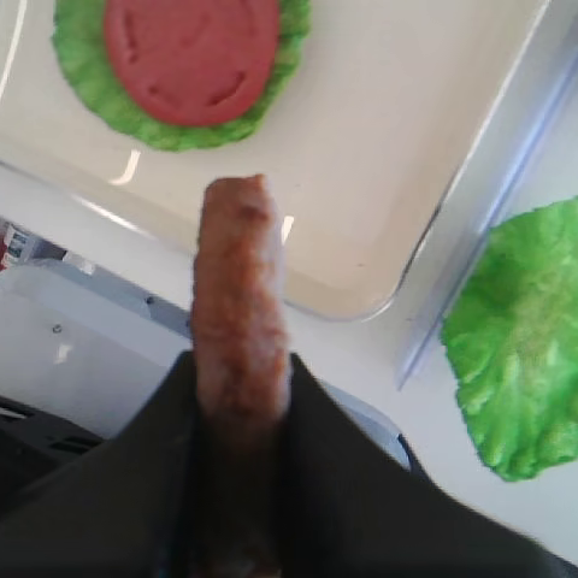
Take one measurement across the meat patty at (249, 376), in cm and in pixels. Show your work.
Actual size ≈ 1.5 cm
Opposite edges: (196, 376), (289, 376)
Size in the image = 289 - 196 = 93 px
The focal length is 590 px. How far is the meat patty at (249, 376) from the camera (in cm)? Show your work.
Depth = focal length · actual size / size in the image = 590 · 1.5 / 93 = 9.5 cm
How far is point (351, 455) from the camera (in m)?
0.079
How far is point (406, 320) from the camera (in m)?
0.292
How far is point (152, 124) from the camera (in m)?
0.276
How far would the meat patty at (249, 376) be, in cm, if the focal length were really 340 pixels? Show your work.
Depth = focal length · actual size / size in the image = 340 · 1.5 / 93 = 5.5 cm
